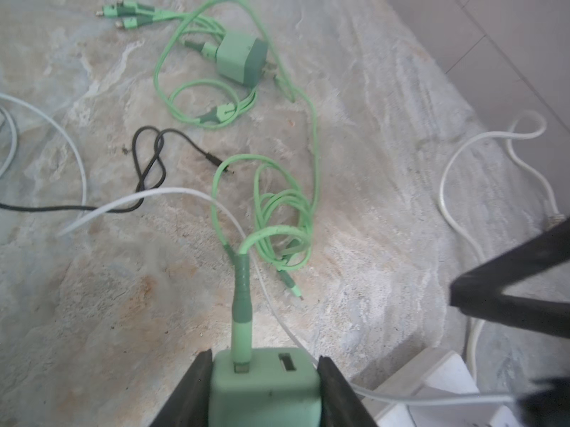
Q: distance camera the pale green charger cube seen at column 264, row 384
Report lengths in millimetres. Use a full sentence.
A: The depth at the pale green charger cube seen at column 264, row 384 is 80 mm.
Q: So how far away from us is the point at column 410, row 152 in this picture (millimetres)? Use a full sentence.
A: Along the camera's viewing axis, the point at column 410, row 152 is 346 mm out.
Q: How far does the pale green charger cube seen at column 264, row 384 sit from the point at column 331, row 403 (millimetres)? Use a full sentence.
A: Measured in 3D, the distance from the point at column 331, row 403 to the pale green charger cube seen at column 264, row 384 is 23 mm.
Q: Let me know the depth of the point at column 39, row 107. Report lengths in millimetres. Use a full sentence.
A: From the viewpoint of this photo, the point at column 39, row 107 is 191 mm away.
Q: distance the point at column 149, row 186 and the point at column 39, row 107
Report lengths in millimetres. Use a full sentence.
A: Measured in 3D, the distance from the point at column 149, row 186 to the point at column 39, row 107 is 114 mm.
Q: the point at column 514, row 104 or the point at column 223, row 396 nearer to camera
Use a full sentence.
A: Of the point at column 514, row 104 and the point at column 223, row 396, the shallower in depth is the point at column 223, row 396.
